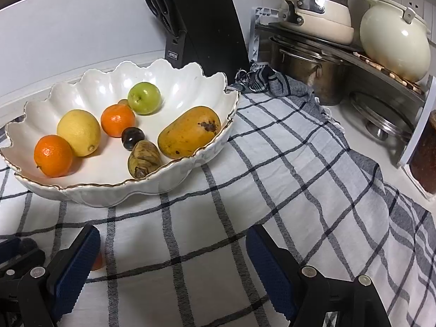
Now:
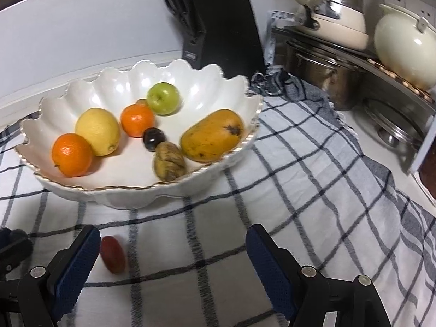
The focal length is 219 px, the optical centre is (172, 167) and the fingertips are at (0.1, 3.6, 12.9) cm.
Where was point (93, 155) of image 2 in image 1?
[74, 155]
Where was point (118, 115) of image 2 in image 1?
[99, 116]
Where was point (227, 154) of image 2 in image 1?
[199, 150]
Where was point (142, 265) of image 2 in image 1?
[119, 262]
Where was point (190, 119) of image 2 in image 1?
[170, 118]
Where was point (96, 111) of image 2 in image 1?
[77, 113]
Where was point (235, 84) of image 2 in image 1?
[215, 81]
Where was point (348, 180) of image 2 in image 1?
[332, 174]
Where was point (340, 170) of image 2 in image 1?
[325, 165]
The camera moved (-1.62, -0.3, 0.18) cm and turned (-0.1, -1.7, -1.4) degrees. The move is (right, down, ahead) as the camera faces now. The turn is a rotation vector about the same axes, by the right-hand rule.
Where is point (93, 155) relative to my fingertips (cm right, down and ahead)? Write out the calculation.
In image 1: (74, 155)
Lens distortion: too large to triangulate
Depth ≈ 23.5 cm
Right of the camera ≈ -8.9 cm
Down from the camera ≈ -1.4 cm
Offset = (right, down, depth) − fingertips = (-8.9, -1.4, 23.5) − (0.1, 3.6, 12.9) = (-9.0, -5.0, 10.6) cm
Would closing now pinch that exact spot? no
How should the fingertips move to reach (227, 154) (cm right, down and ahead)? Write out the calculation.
In image 1: (199, 150)
Lens distortion: small
Corrected for the turn = (199, 150) rotated by (0.1, 1.7, 1.4) degrees = (206, 150)
Parallax in x = 206 − 227 = -21 px
Pixels from centre = 206 − 172 = 34 px
Depth = (focal length × move right − pixels from centre × move ahead) ÷ parallax = (219 × (-1.62) − 34 × 0.18) ÷ (-21) = (-354.78 − 6.12) ÷ (-21) = -360.9 ÷ (-21) = 17.2 cm
Right of the camera = (x − centre x) × depth ÷ focal length = (227 − 172) × 17.2 ÷ 219 = 4.3 cm
Down from the camera = (y − centre y) × depth ÷ focal length = (154 − 167) × 17.2 ÷ 219 = -1.0 cm
Offset = (right, down, depth) − fingertips = (4.3, -1.0, 17.2) − (0.1, 3.6, 12.9) = (4.2, -4.6, 4.3) cm
Would closing now pinch that exact spot? no
